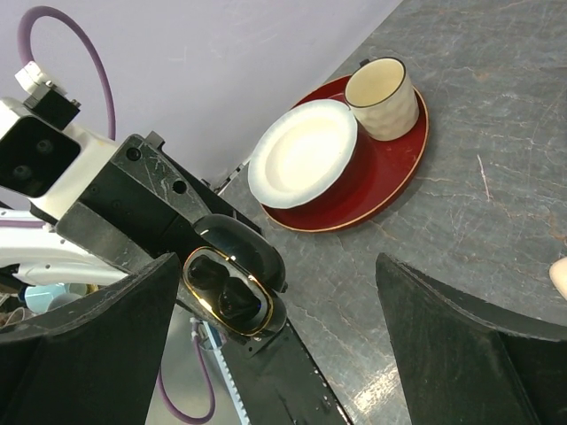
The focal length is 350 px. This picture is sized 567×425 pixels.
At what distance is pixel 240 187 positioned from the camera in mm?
684

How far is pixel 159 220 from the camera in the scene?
21.0 centimetres

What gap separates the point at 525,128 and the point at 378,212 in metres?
0.203

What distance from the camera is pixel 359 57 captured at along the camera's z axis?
2.155ft

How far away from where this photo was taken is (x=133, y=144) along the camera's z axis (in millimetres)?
194

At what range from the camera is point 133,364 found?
4.04 inches

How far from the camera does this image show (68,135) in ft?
0.654

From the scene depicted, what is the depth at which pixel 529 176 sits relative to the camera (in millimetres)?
393

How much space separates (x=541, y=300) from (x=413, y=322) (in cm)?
31.8

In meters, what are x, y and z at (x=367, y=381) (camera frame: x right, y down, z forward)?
(0.098, 0.192, 0.394)

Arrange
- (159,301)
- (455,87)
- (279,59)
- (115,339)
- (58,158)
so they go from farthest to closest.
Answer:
(279,59) > (455,87) > (58,158) > (159,301) > (115,339)

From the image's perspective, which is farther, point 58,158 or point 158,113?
point 158,113

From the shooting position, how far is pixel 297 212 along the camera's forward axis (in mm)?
550

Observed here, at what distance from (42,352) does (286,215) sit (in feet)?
1.627

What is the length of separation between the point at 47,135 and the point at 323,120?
0.455m

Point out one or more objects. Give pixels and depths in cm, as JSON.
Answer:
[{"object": "red plate", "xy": [390, 190], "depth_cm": 48.2}, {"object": "cream cup", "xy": [383, 93], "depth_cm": 48.2}, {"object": "white plate", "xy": [306, 150], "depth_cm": 59.5}, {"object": "tabletop", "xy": [496, 133], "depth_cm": 43.9}]

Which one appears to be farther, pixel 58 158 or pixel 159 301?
pixel 58 158

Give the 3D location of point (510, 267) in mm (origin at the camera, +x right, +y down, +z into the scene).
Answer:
(243, 58, 364)
